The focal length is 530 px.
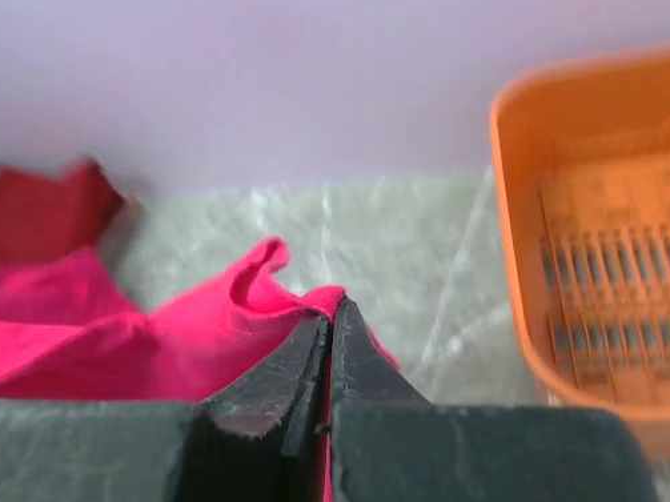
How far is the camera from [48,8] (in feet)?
2.102

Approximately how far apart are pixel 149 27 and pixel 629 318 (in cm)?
63.3

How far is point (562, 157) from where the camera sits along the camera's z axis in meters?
0.625

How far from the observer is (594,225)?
0.586 meters

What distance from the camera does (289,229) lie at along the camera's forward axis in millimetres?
756

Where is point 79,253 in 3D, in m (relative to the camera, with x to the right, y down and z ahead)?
(-0.367, 0.004, 0.762)

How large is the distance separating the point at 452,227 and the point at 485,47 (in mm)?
219

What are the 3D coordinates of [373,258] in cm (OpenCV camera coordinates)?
(5.0, 1.0, 67.8)

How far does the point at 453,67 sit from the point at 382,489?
639mm

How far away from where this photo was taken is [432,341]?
583 mm

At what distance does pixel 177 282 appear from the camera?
75.8cm

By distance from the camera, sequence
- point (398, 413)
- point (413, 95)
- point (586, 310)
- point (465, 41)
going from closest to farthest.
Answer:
point (398, 413) < point (586, 310) < point (465, 41) < point (413, 95)

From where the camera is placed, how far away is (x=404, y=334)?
1.963 feet

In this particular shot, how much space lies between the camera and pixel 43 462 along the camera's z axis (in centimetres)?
3.2

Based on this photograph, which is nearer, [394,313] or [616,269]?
[616,269]

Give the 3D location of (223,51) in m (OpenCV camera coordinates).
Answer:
(-0.138, -0.247, 0.649)

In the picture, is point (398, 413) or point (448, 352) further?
point (448, 352)

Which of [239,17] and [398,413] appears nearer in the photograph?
[398,413]

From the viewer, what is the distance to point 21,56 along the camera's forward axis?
71.0 cm

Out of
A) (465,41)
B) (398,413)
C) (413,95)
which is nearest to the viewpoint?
(398,413)

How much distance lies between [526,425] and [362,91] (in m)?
0.662

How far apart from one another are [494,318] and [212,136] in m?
0.473

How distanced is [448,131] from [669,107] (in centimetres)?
25.4
